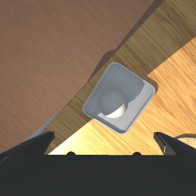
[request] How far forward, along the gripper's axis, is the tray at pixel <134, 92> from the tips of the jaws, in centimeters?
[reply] The tray at pixel <134, 92> is 18.8 cm ahead.
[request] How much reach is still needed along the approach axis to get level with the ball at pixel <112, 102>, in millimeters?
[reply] It's 122 mm.
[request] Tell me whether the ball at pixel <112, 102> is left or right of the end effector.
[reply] It's right for the ball at pixel <112, 102>.
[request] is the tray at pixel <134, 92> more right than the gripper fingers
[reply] yep
